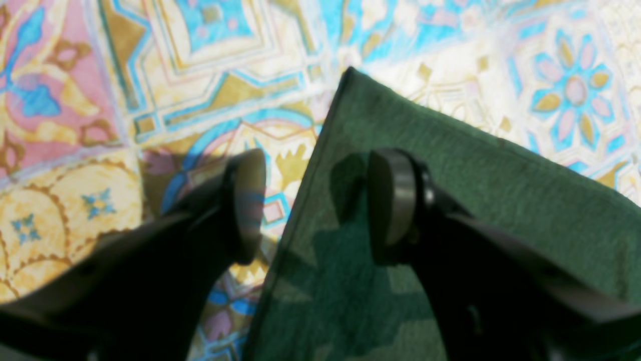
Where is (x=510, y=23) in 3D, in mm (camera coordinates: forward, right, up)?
(145, 100, 86)

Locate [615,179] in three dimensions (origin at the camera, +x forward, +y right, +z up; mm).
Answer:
(151, 164, 2)

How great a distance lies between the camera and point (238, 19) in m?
0.12

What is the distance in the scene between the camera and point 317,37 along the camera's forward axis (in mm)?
127

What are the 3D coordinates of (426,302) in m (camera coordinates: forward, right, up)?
(0.127, 0.047, -0.056)

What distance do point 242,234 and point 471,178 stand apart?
4.27 inches

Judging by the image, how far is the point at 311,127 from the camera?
12.4 centimetres

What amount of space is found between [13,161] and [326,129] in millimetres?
126

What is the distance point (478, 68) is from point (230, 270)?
15.6 cm

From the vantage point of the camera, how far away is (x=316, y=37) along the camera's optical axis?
0.13m

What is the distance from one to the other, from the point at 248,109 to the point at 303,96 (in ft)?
0.08

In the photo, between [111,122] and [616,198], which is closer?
[111,122]

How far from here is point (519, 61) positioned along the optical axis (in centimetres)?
14.5

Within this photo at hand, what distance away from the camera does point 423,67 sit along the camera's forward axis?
0.14m

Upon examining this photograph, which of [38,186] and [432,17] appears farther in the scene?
[432,17]

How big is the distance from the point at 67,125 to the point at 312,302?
0.406 ft

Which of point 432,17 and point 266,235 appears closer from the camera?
point 266,235

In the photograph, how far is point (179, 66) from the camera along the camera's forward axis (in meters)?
0.12

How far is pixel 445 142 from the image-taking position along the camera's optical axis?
13.5 centimetres

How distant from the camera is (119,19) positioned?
0.371ft

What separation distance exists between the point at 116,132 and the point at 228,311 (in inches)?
3.43
